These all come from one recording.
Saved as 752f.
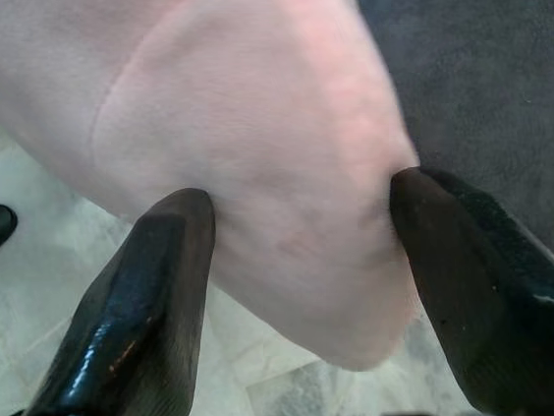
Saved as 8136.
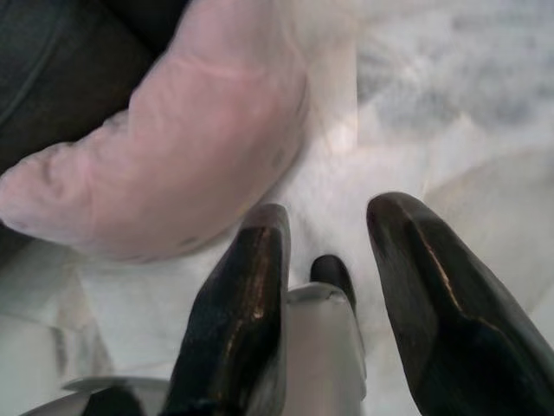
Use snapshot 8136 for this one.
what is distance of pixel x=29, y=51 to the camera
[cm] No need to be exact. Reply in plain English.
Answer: Roughly 32cm from the viewpoint.
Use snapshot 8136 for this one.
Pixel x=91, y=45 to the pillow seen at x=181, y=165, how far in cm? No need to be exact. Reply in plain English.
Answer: Straight line: 15cm.
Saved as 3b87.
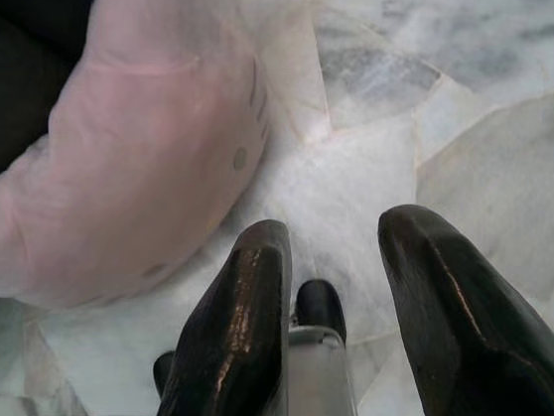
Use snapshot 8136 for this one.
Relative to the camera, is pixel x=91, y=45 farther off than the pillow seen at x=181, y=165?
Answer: Nope.
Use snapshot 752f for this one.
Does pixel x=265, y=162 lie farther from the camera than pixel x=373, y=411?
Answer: Nope.
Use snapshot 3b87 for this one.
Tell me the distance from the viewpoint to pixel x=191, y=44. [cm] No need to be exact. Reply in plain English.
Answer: Roughly 41cm from the viewpoint.
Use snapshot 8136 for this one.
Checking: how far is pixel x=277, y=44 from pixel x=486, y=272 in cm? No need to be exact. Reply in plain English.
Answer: That's roughly 40cm.
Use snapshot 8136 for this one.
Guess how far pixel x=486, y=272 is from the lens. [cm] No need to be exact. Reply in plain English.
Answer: 6cm.
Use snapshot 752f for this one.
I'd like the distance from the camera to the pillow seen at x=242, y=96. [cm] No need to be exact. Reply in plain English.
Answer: Roughly 8cm from the viewpoint.
